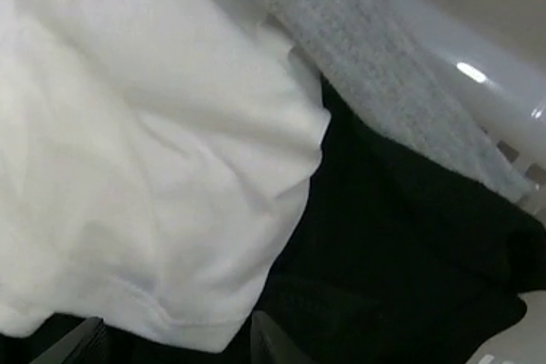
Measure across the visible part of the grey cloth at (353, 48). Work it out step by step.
Actual size: about 2.1 cm
Endpoints: (326, 75), (392, 12)
Apparent size = sqrt((392 - 326)^2 + (75 - 12)^2) = 91 px
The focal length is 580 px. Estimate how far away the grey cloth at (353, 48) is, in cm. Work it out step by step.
Distance from the camera = focal length * actual size / apparent size = 580 * 2.1 / 91 = 13.4 cm
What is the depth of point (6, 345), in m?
0.22
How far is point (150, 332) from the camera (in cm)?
20.3
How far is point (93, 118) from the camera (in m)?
0.20
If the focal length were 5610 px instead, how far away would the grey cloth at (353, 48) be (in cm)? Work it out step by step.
Distance from the camera = focal length * actual size / apparent size = 5610 * 2.1 / 91 = 129.5 cm
